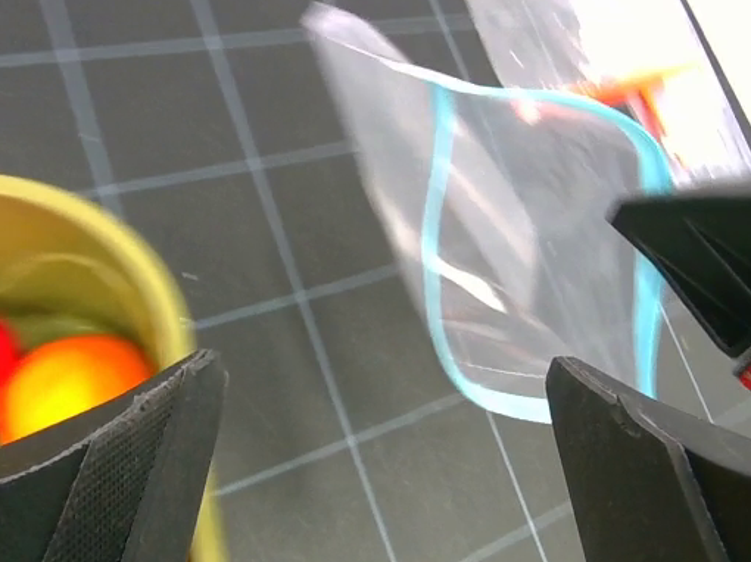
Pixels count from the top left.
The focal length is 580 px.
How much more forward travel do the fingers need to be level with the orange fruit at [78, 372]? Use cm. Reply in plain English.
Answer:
Roughly 6.2 centimetres ahead of the tips.
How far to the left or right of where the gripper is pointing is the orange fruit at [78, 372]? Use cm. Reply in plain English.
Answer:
Maybe 14.4 centimetres to the left.
